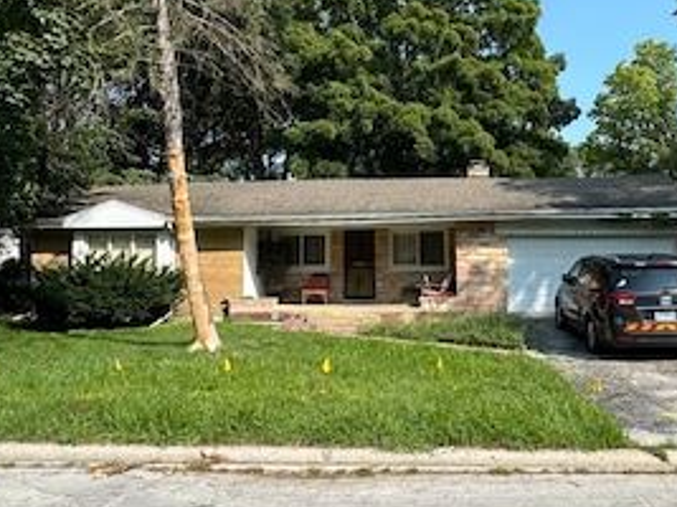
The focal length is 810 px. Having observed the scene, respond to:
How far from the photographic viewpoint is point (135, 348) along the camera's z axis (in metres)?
13.9

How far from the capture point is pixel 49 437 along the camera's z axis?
8168 mm

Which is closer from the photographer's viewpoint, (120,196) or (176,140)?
(176,140)

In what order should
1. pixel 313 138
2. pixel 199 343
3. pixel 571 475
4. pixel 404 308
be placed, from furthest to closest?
pixel 313 138 → pixel 404 308 → pixel 199 343 → pixel 571 475

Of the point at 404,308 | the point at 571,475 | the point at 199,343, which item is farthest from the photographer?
the point at 404,308

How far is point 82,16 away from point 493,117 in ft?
75.3

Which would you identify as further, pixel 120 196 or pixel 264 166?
pixel 264 166

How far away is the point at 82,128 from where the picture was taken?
2043 centimetres

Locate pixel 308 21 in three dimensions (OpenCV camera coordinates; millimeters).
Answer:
(-1181, -9795, 33683)

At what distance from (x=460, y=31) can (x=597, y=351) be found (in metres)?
22.6

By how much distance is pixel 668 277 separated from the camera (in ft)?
41.1

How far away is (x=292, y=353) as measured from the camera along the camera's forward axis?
1287 centimetres

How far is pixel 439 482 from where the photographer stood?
672 centimetres

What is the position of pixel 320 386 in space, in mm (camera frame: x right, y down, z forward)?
(-171, 1537, 9644)

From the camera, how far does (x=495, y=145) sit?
3249cm

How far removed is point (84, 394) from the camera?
9415 millimetres

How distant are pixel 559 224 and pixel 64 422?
14.5 metres

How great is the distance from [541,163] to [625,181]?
10723 mm

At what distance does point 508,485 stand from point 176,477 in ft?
9.11

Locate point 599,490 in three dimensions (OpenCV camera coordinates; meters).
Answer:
(2.09, 1.87, 6.37)

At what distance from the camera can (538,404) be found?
8544 millimetres

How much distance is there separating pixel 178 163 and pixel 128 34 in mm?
2239

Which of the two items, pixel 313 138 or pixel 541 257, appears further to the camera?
pixel 313 138
